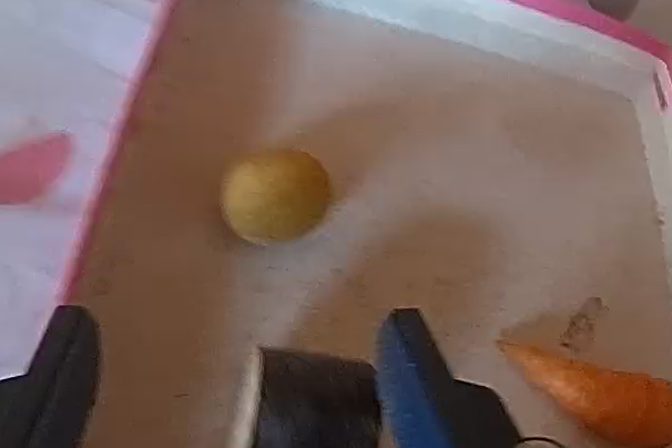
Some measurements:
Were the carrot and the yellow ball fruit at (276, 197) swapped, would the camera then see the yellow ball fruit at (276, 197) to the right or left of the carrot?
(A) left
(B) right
B
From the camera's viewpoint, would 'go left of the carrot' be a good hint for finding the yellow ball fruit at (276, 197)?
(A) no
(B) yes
B
